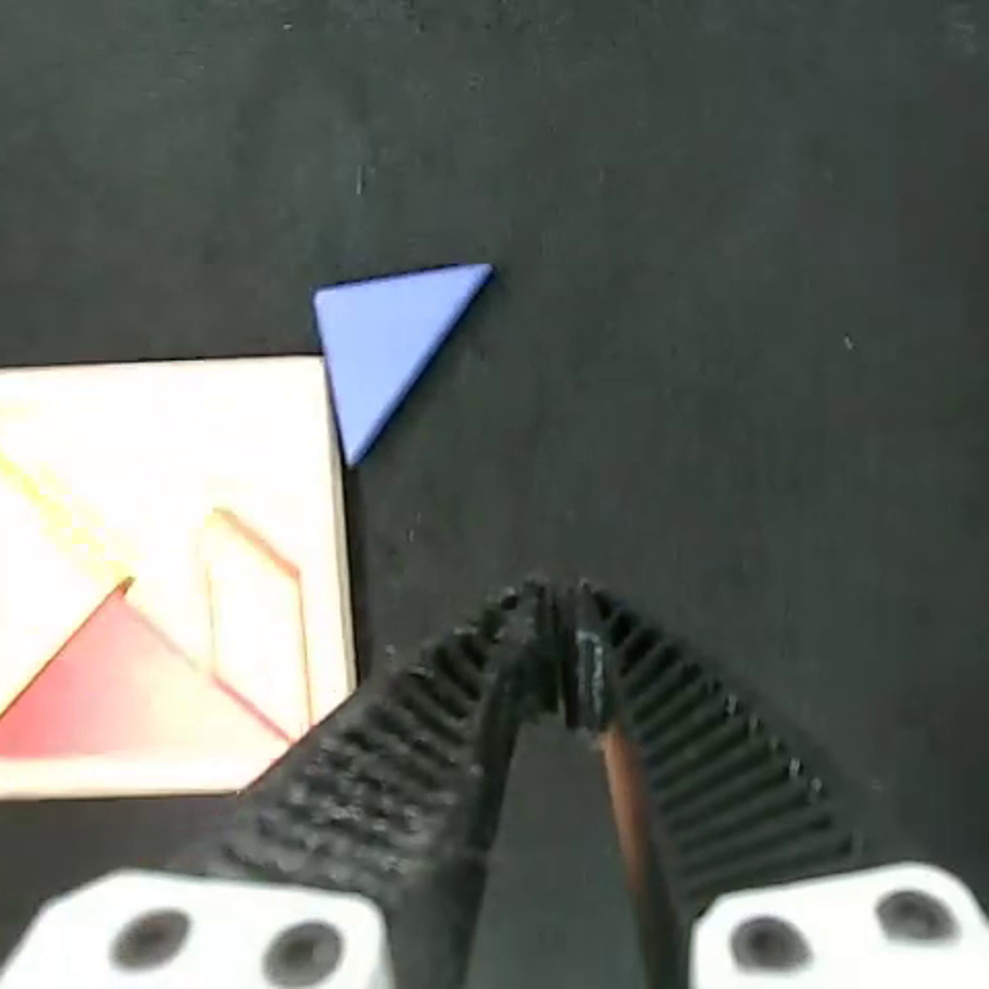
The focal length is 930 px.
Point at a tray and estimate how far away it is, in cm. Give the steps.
Position in the image: (97, 421)
Endpoints: (152, 363), (166, 794)
Span in pixels = √((166 - 152)² + (794 - 363)²) = 431 px
Physical span ≈ 12.5 cm
Depth = focal length × physical span / span in pixels = 930 × 12.5 / 431 = 27.0 cm
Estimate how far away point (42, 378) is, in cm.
26.6
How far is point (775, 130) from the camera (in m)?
0.255
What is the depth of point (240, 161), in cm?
26.0
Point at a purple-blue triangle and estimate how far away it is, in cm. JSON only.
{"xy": [386, 336], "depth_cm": 25.5}
